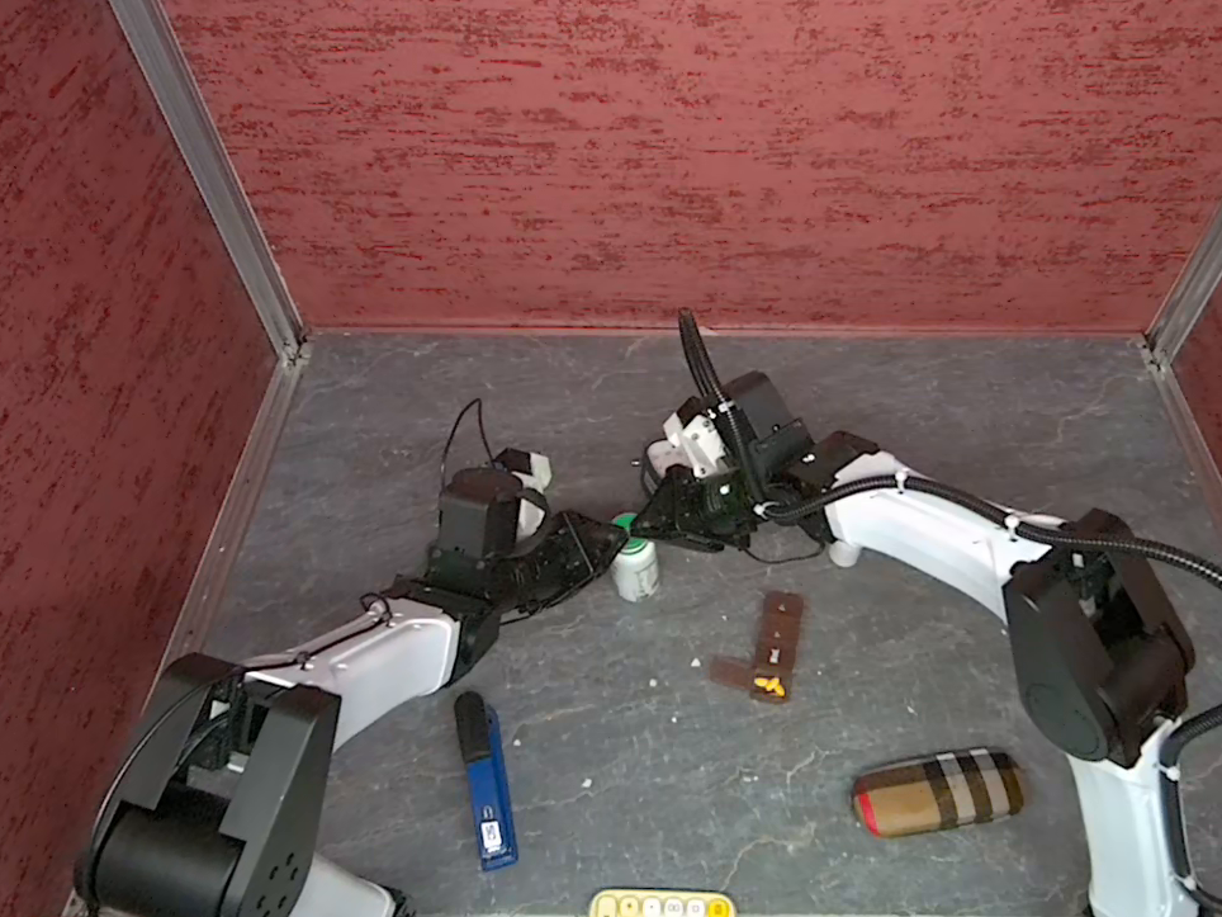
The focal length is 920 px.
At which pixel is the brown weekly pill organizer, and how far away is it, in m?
(768, 676), 0.926 m
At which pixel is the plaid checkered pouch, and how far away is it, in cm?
(922, 794), 82.8 cm
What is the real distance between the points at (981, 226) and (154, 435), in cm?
97.7
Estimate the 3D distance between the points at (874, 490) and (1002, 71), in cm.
55.0
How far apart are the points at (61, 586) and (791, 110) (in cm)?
85.5
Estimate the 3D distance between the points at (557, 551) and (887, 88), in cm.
59.6
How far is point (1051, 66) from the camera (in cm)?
96.2
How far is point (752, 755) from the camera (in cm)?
88.4
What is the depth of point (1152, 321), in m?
1.258
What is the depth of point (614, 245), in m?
1.160
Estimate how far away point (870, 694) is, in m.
0.926
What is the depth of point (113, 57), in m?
0.908
